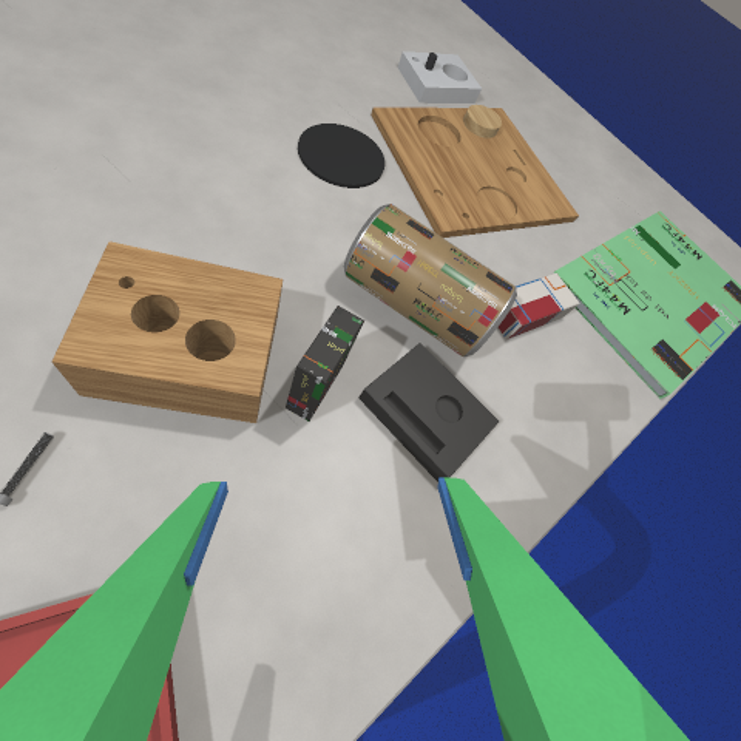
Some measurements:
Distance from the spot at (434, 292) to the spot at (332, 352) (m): 0.10 meters
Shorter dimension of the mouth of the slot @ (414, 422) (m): 0.01 meters
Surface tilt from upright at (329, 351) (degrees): 90°
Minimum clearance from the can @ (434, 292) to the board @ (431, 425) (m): 0.01 meters
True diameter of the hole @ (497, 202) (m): 0.05 meters
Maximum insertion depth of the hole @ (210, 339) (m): 0.04 meters
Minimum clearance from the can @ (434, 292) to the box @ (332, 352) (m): 0.06 meters
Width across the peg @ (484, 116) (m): 0.04 meters
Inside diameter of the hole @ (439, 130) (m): 0.05 meters
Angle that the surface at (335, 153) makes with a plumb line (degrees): 90°
